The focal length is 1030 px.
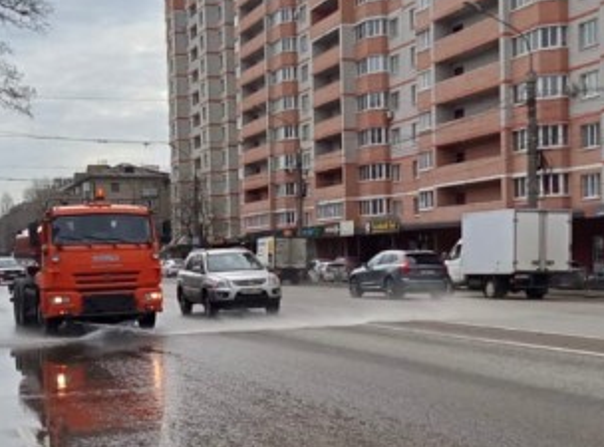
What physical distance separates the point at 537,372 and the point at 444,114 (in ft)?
175

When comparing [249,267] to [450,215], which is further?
[450,215]

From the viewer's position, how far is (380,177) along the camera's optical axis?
2938 inches

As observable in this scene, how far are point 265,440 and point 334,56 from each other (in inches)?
2832

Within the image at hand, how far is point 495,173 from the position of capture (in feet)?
187

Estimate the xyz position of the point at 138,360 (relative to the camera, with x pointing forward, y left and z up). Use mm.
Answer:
(15307, 2444, -2051)

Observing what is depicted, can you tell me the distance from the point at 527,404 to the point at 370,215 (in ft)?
212

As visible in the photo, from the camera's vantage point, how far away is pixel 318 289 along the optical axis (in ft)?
158

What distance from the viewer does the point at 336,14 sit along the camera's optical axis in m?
78.4

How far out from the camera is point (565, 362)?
1356 cm

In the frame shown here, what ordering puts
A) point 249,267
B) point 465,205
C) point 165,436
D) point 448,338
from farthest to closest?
point 465,205 > point 249,267 > point 448,338 > point 165,436

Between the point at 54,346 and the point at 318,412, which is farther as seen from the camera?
the point at 54,346

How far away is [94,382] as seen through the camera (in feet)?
42.4

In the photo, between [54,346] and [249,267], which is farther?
[249,267]

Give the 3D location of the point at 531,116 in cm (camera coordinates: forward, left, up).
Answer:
(3796, -839, 389)

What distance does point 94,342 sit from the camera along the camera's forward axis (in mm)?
18828

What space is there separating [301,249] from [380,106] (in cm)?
1506

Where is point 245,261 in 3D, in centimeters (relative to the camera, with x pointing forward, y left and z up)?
(2698, 148, -100)

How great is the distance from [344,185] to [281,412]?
66753 mm

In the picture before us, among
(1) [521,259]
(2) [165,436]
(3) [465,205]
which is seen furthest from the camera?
(3) [465,205]

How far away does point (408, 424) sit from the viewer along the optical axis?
9080 mm

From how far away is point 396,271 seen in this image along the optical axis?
115ft

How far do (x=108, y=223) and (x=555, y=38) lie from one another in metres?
37.8
